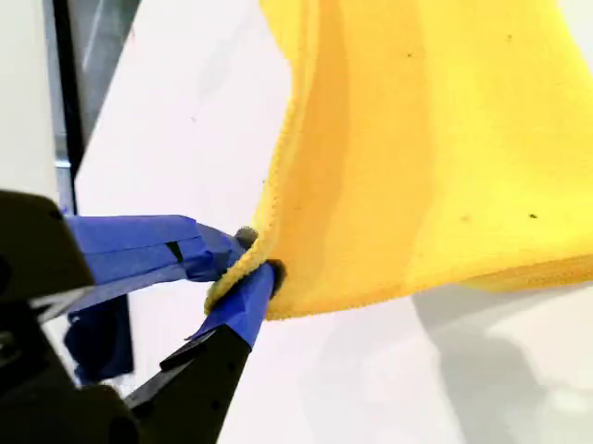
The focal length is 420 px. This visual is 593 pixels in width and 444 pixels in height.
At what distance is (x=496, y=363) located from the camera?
180 millimetres

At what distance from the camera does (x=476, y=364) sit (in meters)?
0.186

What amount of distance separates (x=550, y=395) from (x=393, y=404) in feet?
0.249

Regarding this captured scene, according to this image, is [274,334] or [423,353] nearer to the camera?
[423,353]

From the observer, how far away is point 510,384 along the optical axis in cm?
17.6

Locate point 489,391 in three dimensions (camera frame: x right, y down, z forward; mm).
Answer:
(82, 74, 182)

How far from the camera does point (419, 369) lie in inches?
8.11

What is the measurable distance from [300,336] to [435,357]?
0.094 meters

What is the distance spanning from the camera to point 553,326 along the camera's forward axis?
16.6 centimetres

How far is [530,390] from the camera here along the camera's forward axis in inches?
6.72

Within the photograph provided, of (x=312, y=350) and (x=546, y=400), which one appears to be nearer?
(x=546, y=400)

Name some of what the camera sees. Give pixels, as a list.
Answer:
- towel [417,139]

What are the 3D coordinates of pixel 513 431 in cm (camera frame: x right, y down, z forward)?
(8.9, 8.7, 17.4)

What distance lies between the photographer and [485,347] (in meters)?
0.184

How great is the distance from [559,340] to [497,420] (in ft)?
0.145

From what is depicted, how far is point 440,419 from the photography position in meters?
0.197

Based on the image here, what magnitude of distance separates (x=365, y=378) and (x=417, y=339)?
0.041m
